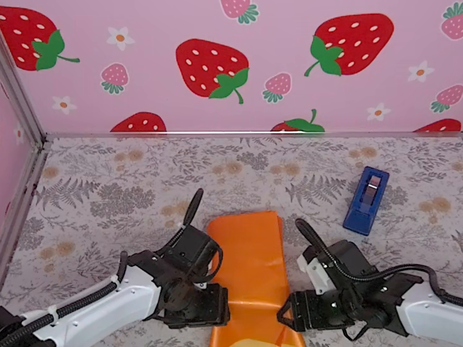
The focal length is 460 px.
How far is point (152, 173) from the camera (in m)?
1.16
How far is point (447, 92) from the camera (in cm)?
117.9
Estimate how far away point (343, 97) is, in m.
1.19
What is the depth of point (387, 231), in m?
1.05
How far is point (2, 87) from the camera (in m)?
1.11
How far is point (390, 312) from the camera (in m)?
0.63
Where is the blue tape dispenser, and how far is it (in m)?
(360, 216), 0.997 m
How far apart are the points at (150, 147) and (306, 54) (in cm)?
46.6
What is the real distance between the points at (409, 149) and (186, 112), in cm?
60.1
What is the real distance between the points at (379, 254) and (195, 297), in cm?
46.8
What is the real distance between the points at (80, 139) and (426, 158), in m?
0.92
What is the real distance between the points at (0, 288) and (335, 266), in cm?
70.5
